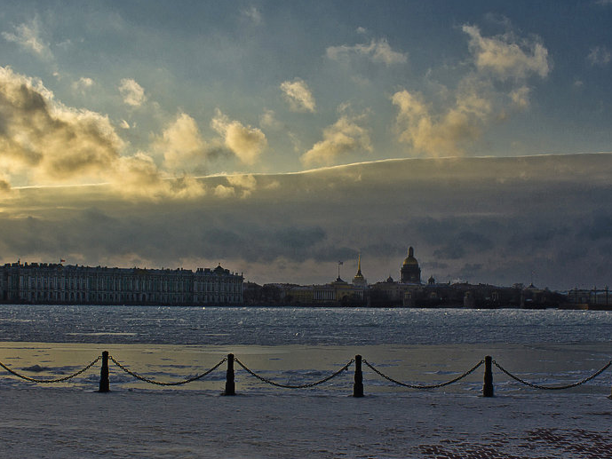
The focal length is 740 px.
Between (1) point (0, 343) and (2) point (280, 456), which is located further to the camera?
(1) point (0, 343)

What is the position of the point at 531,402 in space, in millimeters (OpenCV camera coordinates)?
(4581, 3532, 15164)

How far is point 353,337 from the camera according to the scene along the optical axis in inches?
1765

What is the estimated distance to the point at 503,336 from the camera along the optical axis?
48.9m

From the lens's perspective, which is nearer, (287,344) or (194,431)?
(194,431)

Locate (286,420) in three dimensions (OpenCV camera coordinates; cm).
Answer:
(-33, 317, 1220)

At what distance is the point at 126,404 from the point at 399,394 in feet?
19.4

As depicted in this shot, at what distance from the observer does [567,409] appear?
1423 centimetres

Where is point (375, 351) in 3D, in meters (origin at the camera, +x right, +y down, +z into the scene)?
(2.97, 5.27, 31.95)

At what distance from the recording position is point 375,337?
44945 millimetres

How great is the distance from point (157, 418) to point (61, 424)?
153 centimetres

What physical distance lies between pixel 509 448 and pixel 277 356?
18627mm

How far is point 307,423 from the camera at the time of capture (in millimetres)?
11903

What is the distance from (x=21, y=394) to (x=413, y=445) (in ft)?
28.2

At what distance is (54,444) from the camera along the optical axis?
387 inches

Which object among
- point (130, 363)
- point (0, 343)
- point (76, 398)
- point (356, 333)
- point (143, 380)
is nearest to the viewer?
point (76, 398)

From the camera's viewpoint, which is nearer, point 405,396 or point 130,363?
point 405,396

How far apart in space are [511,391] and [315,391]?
462 cm

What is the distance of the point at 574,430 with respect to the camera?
11.9 metres

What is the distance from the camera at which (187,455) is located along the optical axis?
9.22m

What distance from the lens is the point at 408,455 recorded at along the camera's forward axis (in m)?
9.61

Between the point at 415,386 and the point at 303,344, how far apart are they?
67.5 feet

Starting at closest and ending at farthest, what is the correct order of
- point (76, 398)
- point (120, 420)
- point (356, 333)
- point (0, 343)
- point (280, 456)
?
1. point (280, 456)
2. point (120, 420)
3. point (76, 398)
4. point (0, 343)
5. point (356, 333)
